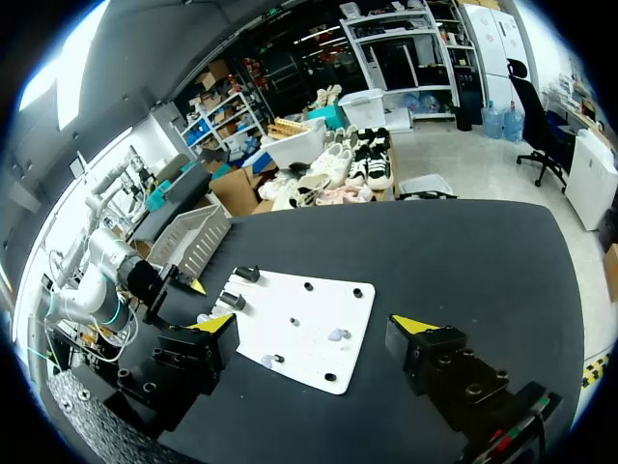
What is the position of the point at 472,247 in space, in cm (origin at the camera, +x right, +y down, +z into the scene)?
(24.7, 0.8, 24.6)

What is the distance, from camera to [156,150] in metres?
3.25

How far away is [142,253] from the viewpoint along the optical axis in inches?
86.10

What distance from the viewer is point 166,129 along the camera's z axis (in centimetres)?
335.4

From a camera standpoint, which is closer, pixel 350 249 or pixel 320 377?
pixel 320 377

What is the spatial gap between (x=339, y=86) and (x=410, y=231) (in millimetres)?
1551

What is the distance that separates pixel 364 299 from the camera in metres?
0.27

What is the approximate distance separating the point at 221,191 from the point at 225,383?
64.97 inches

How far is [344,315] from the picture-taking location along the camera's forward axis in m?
0.26

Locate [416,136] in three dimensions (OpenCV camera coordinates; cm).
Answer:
(131.3, -134.8, 209.6)

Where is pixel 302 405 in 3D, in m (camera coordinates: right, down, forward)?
(-0.014, 0.211, 0.203)

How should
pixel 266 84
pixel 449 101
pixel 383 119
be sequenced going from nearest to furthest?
pixel 383 119
pixel 449 101
pixel 266 84

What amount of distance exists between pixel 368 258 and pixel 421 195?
1133 millimetres

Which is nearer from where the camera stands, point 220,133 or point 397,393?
point 397,393

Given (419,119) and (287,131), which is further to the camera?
(419,119)

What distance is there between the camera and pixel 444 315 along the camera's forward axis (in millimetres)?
210

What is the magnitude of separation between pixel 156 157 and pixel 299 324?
503.4cm

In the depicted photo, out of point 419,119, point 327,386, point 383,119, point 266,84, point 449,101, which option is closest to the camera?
point 327,386

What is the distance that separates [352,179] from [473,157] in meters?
1.69

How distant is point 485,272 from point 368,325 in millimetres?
190

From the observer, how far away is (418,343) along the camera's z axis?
6.4 centimetres

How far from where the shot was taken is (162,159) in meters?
3.34

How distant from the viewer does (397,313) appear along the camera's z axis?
24.1cm
